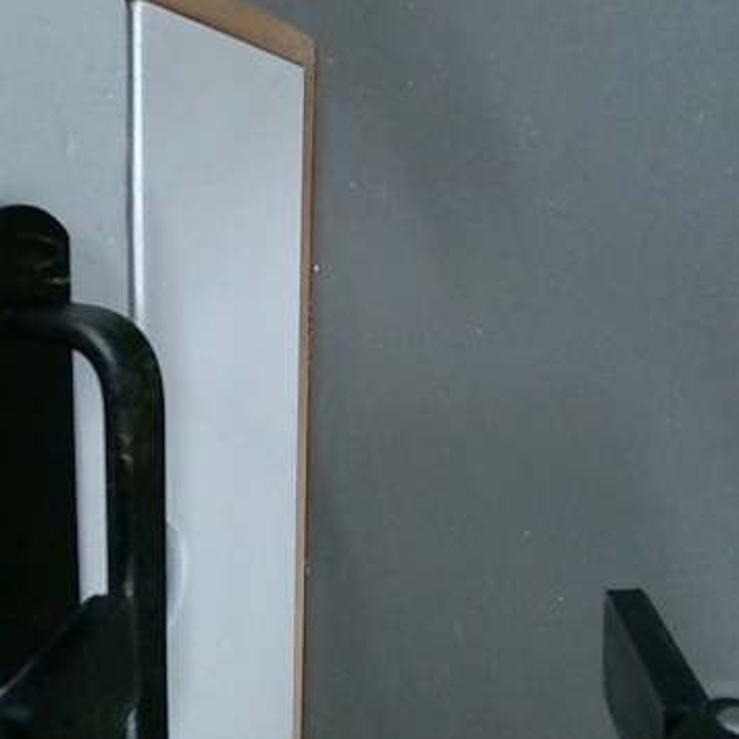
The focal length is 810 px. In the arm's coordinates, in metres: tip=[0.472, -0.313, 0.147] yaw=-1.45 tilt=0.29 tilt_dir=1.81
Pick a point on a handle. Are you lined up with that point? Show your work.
Handle: pixel (136, 456)
Where the gripper would land: (509, 450)
Gap right in the picture ≈ -0.047 m
Gap up in the picture ≈ 0.040 m
Picture right, in the arm's axes = (cos(yaw), sin(yaw)) = (cos(-1.45), sin(-1.45)) = (0.121, -0.993)
Picture up, in the arm's axes = (-sin(yaw), cos(yaw)) = (0.993, 0.121)
Move = gap right * picture right + gap up * picture up = -0.047 * (0.121, -0.993) + 0.040 * (0.993, 0.121) = (0.034, 0.052) m
New position = tip + move = (0.472, -0.313) + (0.034, 0.052) = (0.506, -0.261) m
Distance to move = sqrt(0.034^2 + 0.052^2) = 0.062 m
Lined up (within 0.02 m)? 0.062 >= 0.02, so no
